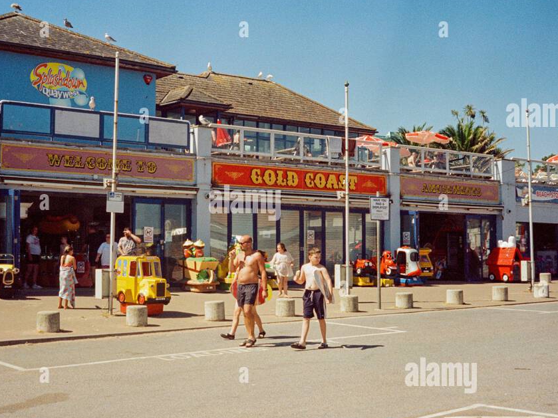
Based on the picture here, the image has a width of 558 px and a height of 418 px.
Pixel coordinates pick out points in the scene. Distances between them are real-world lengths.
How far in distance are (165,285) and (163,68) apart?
14235mm

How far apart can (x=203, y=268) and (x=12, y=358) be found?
1258cm

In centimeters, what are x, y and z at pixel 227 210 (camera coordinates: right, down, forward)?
(-197, 8, 2701)

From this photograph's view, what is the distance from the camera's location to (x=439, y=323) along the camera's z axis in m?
17.3

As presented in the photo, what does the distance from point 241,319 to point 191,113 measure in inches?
732

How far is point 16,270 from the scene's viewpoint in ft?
64.4

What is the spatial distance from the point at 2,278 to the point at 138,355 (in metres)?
8.75

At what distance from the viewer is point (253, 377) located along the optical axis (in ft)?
32.9

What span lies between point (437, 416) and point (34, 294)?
52.4ft

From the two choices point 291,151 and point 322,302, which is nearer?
point 322,302

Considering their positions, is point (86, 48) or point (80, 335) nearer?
point (80, 335)

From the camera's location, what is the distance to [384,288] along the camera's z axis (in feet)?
93.8

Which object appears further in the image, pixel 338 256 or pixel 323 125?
pixel 323 125

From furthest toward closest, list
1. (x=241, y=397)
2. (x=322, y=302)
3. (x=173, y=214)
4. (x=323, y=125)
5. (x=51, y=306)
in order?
(x=323, y=125) > (x=173, y=214) > (x=51, y=306) > (x=322, y=302) > (x=241, y=397)

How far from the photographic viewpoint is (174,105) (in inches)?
1299

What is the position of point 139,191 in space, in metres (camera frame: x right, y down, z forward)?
(-4.83, -0.62, 24.61)

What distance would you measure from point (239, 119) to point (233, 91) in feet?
8.15

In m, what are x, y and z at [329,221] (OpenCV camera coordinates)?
(2.13, 0.54, 30.32)

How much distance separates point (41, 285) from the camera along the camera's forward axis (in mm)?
23353

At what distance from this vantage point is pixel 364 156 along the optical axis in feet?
105

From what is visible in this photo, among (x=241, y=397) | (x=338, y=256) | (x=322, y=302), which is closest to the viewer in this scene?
(x=241, y=397)

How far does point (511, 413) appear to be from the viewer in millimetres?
7906

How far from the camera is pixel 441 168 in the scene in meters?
35.2
